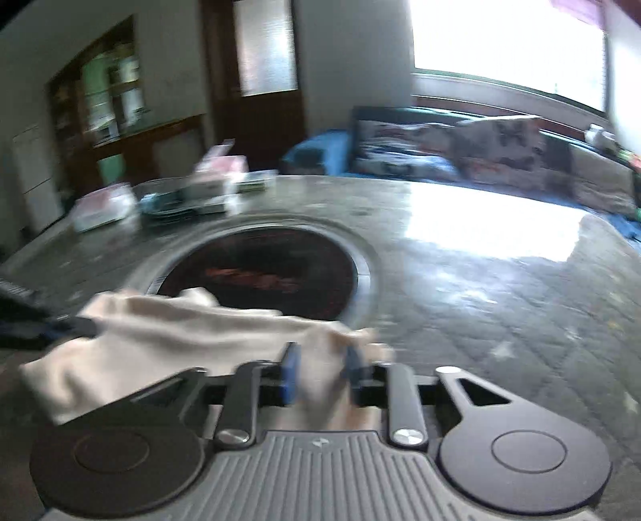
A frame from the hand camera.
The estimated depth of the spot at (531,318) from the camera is nine inches.
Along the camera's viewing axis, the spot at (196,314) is eight inches out.
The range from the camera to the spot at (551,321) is eight inches.
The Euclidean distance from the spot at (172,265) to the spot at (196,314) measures seven inches.
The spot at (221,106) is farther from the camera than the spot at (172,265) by seventy-three inches.
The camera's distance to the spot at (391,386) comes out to three inches.
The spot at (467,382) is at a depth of three inches.
